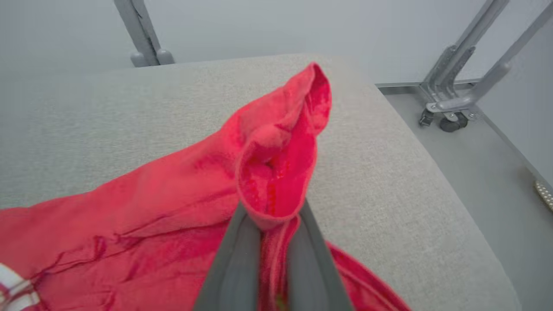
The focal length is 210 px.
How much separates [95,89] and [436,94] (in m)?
1.011

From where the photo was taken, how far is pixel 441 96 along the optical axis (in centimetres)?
79.5

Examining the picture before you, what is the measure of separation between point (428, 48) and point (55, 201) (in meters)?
0.993

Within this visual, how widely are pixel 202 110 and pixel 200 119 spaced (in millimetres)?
16

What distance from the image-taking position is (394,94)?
2.837ft

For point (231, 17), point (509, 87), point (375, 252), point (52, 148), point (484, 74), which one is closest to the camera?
point (375, 252)

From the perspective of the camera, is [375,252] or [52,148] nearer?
[375,252]

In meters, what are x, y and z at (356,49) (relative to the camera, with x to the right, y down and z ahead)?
(0.260, -0.335, 0.677)

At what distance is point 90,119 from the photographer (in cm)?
25.7

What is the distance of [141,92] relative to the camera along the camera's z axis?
296mm

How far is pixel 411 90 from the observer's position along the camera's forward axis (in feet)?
2.841

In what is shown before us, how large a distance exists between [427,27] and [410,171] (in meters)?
0.663

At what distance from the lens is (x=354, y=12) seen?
584 millimetres

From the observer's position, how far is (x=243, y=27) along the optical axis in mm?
571

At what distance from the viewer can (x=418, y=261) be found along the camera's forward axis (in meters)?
0.193

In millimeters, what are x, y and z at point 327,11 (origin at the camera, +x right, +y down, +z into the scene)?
(143, -390, 573)

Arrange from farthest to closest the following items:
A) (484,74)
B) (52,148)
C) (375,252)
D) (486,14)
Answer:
(484,74), (486,14), (52,148), (375,252)

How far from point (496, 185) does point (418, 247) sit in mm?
740

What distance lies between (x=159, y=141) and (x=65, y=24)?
0.525 m

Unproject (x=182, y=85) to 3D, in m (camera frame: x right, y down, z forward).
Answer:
(-0.138, -0.100, 0.310)

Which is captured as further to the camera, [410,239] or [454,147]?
[454,147]

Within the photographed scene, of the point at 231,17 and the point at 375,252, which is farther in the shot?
the point at 231,17

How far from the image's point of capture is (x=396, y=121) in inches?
11.98
